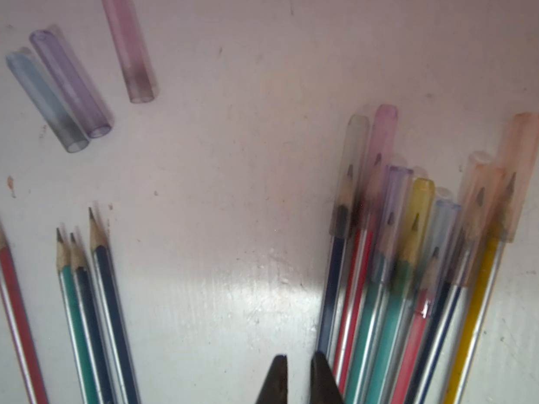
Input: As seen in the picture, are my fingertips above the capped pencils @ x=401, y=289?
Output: no
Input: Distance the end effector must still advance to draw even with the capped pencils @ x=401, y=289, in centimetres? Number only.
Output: 4.0
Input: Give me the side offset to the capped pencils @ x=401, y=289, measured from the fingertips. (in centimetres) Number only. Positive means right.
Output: 4.4
